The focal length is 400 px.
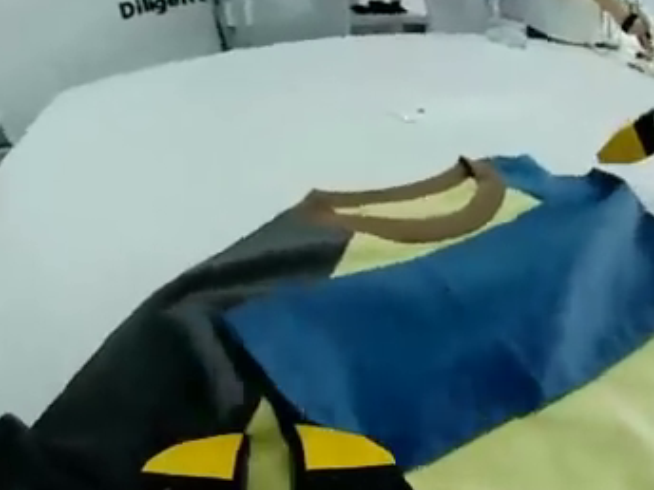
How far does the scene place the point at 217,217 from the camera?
9.76 inches

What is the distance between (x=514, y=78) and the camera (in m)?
0.573

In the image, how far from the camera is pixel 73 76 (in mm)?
1899

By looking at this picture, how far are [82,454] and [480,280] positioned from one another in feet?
0.579

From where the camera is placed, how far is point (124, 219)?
0.250 m

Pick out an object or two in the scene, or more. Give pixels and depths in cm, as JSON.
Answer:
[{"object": "garment", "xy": [491, 348], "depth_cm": 14.7}, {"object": "dark grey sleeve", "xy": [111, 424], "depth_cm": 11.9}, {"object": "white table", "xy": [187, 149], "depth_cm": 34.4}]

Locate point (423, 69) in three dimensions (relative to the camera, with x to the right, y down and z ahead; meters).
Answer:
(0.160, -0.273, 0.584)

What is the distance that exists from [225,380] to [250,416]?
0.058ft

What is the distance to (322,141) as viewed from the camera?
342mm

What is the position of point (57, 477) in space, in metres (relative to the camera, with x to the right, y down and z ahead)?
(-0.082, 0.075, 0.091)

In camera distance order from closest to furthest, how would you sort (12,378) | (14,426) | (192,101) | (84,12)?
(14,426) < (12,378) < (192,101) < (84,12)

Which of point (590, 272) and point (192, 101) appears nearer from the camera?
point (590, 272)

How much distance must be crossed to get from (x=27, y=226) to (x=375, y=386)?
10.95 inches

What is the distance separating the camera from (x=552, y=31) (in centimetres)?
117.6

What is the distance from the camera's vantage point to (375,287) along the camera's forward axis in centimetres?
17.4

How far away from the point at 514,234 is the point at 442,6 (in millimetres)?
2108

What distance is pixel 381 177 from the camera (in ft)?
0.936

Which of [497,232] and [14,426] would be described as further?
[497,232]
